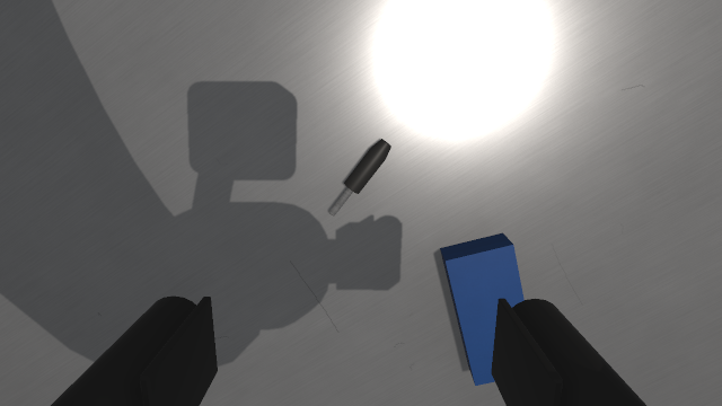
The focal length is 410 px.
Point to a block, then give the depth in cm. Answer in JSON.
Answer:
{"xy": [478, 294], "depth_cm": 21.6}

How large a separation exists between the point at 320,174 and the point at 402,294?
0.274 feet

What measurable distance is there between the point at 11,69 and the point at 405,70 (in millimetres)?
200

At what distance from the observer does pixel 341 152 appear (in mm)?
216

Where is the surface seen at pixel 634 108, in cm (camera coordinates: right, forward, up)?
(13.7, 20.6, 4.7)

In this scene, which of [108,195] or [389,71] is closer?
[389,71]

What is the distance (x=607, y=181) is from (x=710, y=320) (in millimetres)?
108

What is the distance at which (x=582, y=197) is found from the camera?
0.718 ft

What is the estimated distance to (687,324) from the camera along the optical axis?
23.7 cm

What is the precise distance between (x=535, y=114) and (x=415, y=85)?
0.205ft

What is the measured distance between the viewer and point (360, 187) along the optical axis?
0.695 ft

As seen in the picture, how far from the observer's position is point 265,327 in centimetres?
24.5

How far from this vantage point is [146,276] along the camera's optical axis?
0.781 feet

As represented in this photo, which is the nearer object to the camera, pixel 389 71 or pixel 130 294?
pixel 389 71

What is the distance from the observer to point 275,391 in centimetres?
25.7

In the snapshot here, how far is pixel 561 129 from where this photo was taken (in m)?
0.210

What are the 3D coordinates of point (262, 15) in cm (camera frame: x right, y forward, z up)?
(-4.8, 19.9, 9.1)

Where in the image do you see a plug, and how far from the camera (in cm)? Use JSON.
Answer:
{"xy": [362, 173], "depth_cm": 20.8}
